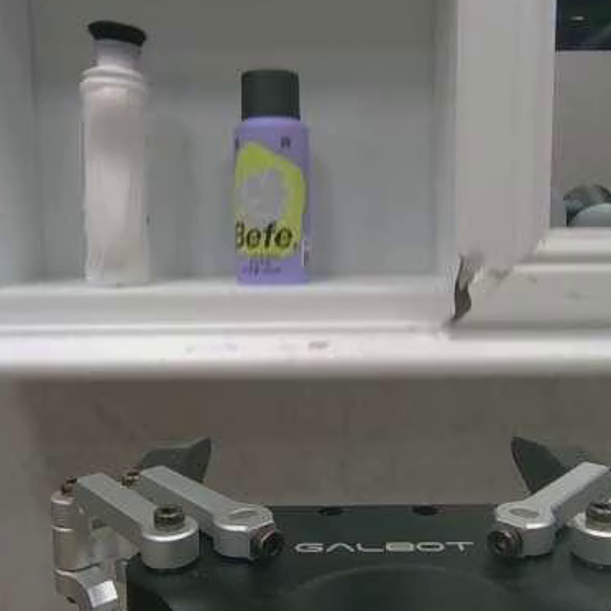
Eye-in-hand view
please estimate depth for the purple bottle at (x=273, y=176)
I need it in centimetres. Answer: 36.5 cm
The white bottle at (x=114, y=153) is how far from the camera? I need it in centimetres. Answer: 36.0 cm
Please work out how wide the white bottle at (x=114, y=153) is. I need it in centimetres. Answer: 3.5 cm
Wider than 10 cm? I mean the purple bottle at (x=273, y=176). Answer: no
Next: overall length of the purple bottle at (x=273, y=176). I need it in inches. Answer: 4.7 in
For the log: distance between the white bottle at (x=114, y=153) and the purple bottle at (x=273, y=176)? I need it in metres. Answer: 0.090 m
